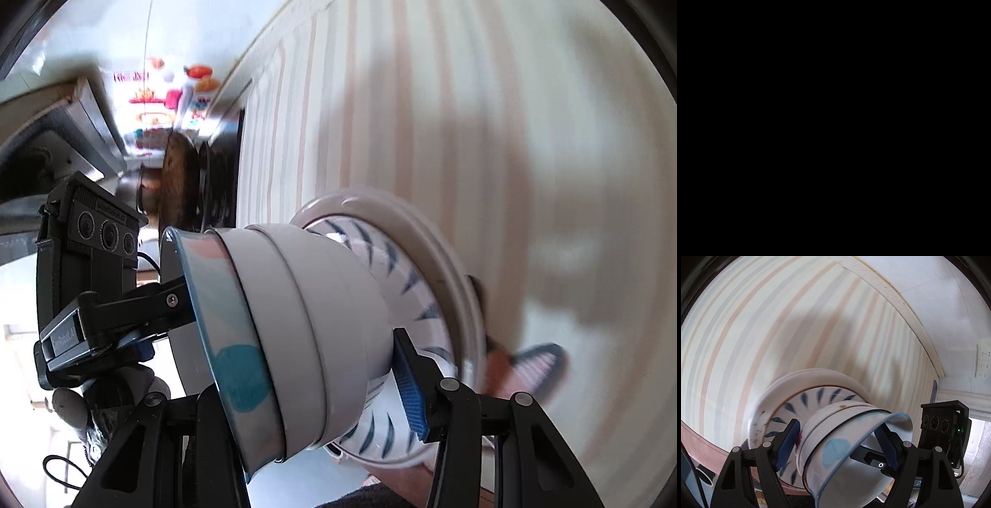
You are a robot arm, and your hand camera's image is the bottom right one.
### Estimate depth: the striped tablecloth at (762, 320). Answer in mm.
128 millimetres

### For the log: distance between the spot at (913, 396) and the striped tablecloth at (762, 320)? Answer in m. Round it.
0.42 metres

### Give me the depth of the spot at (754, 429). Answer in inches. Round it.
4 inches

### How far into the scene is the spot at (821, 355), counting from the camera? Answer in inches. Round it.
7 inches

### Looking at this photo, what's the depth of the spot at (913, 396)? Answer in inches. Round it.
13 inches

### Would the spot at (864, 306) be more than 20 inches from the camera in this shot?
nope

